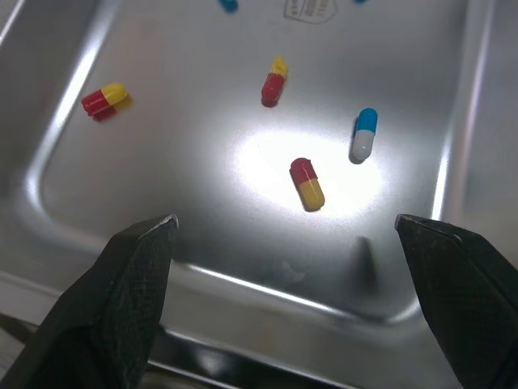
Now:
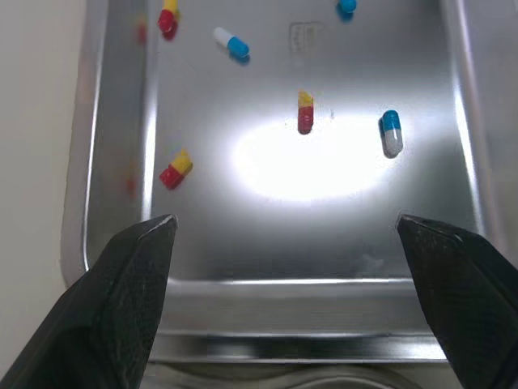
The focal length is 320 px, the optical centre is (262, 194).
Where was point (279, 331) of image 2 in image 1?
hidden
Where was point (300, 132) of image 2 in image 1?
[262, 103]
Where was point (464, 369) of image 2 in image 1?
on the gripper
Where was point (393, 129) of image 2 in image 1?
[367, 130]
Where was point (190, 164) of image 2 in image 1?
[125, 97]
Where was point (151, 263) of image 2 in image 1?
on the gripper
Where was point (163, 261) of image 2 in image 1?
on the gripper
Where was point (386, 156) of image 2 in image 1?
[350, 159]
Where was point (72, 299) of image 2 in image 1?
on the gripper
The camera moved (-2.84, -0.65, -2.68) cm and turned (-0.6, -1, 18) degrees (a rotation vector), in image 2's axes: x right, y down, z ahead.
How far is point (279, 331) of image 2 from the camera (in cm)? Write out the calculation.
Same point in image 1: hidden, so can't triangulate
Estimated depth ≈ 12.2 cm
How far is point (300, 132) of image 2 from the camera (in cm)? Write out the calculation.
Same point in image 1: (262, 103)
Lens distortion: small
Without the rotation = (262, 103) rotated by (0.6, 1, -18) degrees = (239, 103)
Disparity in x = 239 - 300 = -61 px
Pixels from centre = 239 - 262 = -23 px
Depth = (focal length × move right - pixels from centre × move ahead) / disparity = (320 × (-2.84) - (-23) × (-2.68)) / (-61) = (-908.8 - 61.64) / (-61) = -970.44 / (-61) = 15.9 cm
